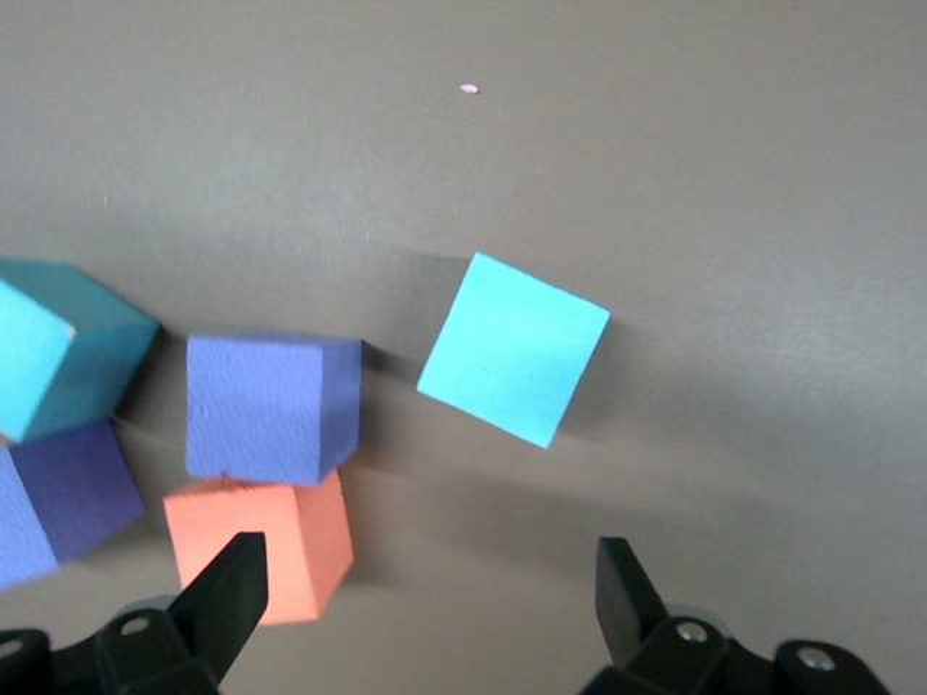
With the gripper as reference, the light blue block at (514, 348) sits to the right.
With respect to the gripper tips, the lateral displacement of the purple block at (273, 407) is 7.2cm to the left.
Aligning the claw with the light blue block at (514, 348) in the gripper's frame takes 2.9cm to the right and 5.9cm up.
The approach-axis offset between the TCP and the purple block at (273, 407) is 7.4cm.
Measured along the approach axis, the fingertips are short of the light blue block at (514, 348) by 6.8cm.
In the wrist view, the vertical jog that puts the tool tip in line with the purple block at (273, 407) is 3.3cm up.
